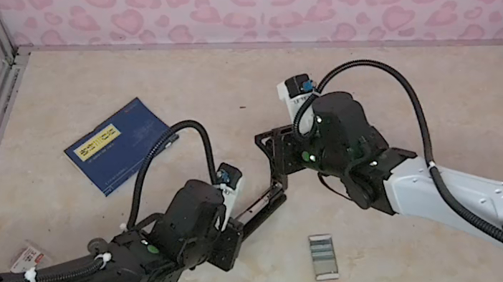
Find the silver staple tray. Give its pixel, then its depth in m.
(322, 252), 0.915 m
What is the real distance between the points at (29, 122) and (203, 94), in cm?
36.1
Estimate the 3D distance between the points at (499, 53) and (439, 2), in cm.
20.0
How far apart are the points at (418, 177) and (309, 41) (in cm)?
67.3
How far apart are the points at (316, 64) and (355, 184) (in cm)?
54.0
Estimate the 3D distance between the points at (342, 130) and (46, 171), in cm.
60.2
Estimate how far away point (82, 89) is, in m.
1.16
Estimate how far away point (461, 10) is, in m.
1.20
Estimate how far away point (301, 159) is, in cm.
80.2
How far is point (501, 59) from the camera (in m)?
1.23
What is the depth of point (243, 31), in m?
1.24
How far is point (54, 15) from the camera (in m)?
1.19
